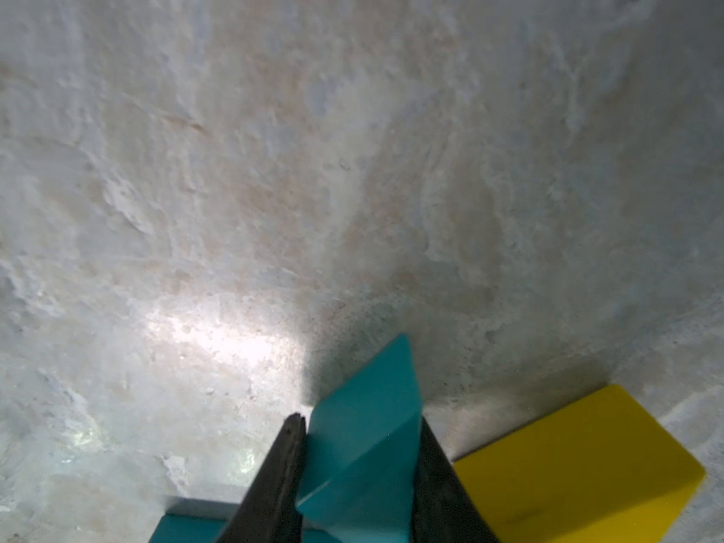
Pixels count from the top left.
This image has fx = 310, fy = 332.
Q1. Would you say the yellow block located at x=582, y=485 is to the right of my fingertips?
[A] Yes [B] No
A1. [A] Yes

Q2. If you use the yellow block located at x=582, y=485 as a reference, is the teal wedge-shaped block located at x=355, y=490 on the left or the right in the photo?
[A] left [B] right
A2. [A] left

